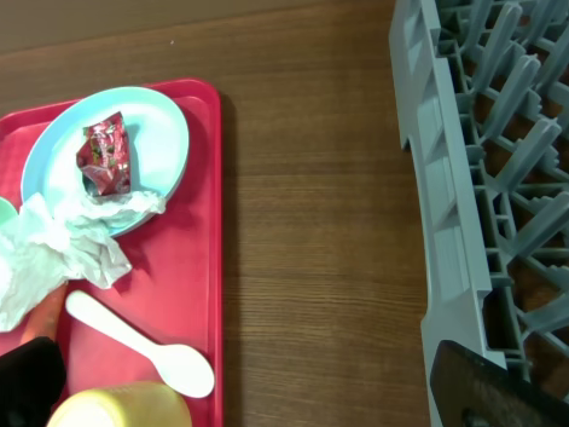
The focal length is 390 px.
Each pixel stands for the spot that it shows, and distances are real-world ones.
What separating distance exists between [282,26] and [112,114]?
21.9 centimetres

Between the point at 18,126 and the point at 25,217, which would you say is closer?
the point at 25,217

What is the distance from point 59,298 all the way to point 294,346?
0.683 feet

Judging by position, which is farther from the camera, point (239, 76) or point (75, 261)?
point (239, 76)

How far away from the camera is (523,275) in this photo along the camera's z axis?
0.985ft

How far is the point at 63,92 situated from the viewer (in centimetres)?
46.2

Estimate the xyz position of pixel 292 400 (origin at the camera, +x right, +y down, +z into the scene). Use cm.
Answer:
(0.6, 13.6, 28.5)

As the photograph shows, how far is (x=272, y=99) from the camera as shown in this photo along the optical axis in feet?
1.347

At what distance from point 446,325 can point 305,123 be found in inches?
8.96

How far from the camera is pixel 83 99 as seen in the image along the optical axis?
412 millimetres

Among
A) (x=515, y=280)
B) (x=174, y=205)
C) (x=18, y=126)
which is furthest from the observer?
(x=18, y=126)

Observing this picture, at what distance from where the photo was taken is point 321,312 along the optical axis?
31.1cm

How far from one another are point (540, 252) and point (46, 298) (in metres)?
0.388

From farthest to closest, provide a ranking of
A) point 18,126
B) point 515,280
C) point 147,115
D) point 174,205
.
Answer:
point 18,126 > point 147,115 > point 174,205 > point 515,280

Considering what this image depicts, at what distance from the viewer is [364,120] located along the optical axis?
385mm

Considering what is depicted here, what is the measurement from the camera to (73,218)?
0.333 m

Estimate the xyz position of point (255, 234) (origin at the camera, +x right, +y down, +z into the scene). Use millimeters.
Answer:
(-26, 18, 347)

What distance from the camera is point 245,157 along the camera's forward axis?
383mm

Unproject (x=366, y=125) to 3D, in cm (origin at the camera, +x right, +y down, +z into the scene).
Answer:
(7.7, -8.4, 38.2)

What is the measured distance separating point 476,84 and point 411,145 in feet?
0.303

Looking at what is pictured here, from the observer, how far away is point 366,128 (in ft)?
1.249

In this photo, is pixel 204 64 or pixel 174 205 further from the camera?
pixel 204 64

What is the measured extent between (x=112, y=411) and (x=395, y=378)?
190 mm
